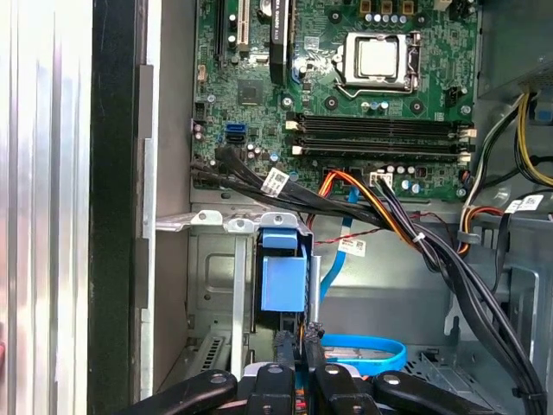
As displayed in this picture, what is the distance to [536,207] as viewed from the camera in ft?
0.725

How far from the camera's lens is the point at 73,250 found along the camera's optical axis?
0.324m

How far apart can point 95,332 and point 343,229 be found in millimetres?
178

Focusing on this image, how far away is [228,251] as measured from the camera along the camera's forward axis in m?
0.319

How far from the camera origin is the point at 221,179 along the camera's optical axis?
0.818ft

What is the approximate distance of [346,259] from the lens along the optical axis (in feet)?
1.058

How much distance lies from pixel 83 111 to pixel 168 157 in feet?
0.463

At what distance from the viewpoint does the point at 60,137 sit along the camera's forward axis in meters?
0.319

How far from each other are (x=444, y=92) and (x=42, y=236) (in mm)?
392

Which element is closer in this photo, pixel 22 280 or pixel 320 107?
pixel 320 107

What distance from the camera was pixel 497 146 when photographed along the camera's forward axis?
12.05 inches

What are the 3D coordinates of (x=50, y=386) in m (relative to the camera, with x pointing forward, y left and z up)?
(0.333, 0.221, -0.172)

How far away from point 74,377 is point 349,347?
0.269m

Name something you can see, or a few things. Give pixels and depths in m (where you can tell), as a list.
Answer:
- motherboard (346, 104): 0.298 m
- blue data cable (394, 355)
- disk (284, 280): 0.164 m
- metal drive cage (239, 294): 0.167 m

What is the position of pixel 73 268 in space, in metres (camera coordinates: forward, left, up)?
(0.325, 0.193, -0.054)

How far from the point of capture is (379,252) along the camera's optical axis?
0.322 m

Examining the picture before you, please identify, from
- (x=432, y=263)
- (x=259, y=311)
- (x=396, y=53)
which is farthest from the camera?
(x=396, y=53)

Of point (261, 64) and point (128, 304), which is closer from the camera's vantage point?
point (128, 304)
